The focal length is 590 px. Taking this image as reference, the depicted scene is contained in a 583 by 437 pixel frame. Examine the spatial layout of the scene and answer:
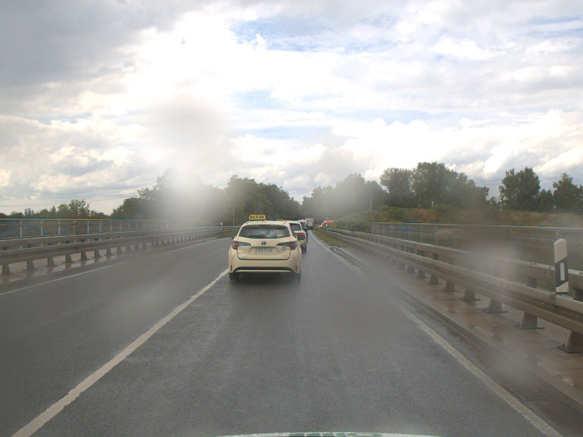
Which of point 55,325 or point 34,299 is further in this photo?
point 34,299

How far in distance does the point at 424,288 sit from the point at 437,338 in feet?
15.9

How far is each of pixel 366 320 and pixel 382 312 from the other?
0.91m

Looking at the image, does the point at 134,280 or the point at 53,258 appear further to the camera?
the point at 53,258

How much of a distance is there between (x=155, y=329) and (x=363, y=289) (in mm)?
5754

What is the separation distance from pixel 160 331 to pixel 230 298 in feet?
10.7

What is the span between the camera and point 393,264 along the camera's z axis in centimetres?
1822

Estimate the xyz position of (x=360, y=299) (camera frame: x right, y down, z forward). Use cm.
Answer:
(130, 145, 1102)

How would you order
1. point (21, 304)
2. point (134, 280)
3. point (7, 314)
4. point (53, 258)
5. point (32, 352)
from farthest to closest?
point (53, 258) → point (134, 280) → point (21, 304) → point (7, 314) → point (32, 352)

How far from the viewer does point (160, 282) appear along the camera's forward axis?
14107 millimetres

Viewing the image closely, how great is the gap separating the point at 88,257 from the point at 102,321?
11987 mm

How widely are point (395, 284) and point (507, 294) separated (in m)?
5.94

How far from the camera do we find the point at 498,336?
736 cm

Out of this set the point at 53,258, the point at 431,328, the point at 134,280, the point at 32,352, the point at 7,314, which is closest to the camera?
the point at 32,352

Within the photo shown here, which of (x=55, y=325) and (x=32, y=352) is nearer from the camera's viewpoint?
(x=32, y=352)

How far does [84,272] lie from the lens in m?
16.4

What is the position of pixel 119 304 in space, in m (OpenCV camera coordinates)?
(-3.02, 1.44, 10.43)

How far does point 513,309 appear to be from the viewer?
29.8 ft

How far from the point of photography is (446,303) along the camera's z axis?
9.93m

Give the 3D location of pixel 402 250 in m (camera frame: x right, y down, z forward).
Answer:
(3.22, 0.89, 16.99)

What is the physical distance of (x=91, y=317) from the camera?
9041 millimetres

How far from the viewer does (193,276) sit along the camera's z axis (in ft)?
50.9

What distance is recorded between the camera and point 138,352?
670 cm
